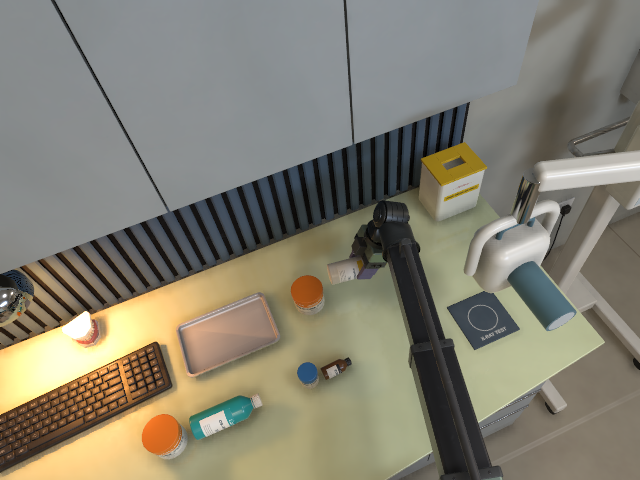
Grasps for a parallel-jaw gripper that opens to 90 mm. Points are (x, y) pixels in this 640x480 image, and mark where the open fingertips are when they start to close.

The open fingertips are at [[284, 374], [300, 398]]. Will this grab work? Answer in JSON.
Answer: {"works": false, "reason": "misses"}

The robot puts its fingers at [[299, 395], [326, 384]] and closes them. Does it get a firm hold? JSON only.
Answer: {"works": false, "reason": "slips"}

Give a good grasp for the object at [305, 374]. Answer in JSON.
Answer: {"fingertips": [[295, 381], [322, 372]]}

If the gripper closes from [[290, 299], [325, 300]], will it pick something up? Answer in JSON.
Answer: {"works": true}

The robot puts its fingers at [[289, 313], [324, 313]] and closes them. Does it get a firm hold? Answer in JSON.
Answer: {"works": false, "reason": "slips"}

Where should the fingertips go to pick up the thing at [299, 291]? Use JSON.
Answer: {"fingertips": [[291, 298], [324, 290]]}

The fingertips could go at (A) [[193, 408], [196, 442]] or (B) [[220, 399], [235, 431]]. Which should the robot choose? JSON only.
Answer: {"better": "B", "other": "off_balance"}

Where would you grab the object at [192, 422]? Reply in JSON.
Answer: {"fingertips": [[226, 397], [226, 435]]}

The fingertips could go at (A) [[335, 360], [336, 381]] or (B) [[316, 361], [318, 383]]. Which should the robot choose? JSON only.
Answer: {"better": "A", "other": "slips"}

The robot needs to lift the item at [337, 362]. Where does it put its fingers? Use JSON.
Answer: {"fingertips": [[332, 360], [342, 380]]}

